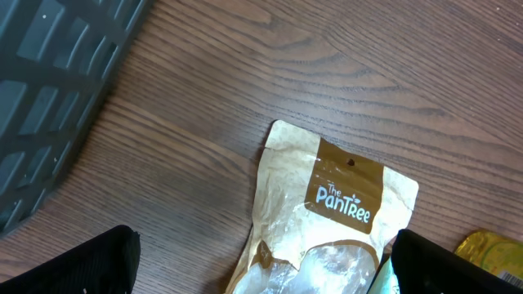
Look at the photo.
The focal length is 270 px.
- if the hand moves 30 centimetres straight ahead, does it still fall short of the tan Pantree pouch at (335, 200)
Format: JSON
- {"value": false}
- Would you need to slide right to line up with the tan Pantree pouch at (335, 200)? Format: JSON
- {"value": true}
